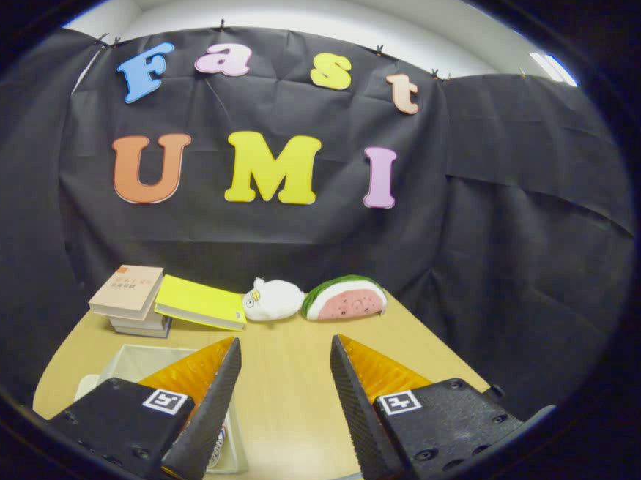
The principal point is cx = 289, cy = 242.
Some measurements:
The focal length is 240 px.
Question: Can you work out the 3D position of the white plush toy relative to the camera? Please use x right, y down, z forward and give the numbers in cm.
Answer: (-4.4, 18.3, 66.0)

Question: Give the yellow book's coordinates in the camera frame, in cm, with axes x right, y down, z forward.
Answer: (-24.8, 18.6, 60.5)

Question: What is the 3D position of the watermelon-slice plush relative to the camera, given as x, y, z in cm with axes x right, y down, z forward?
Answer: (16.9, 19.1, 67.7)

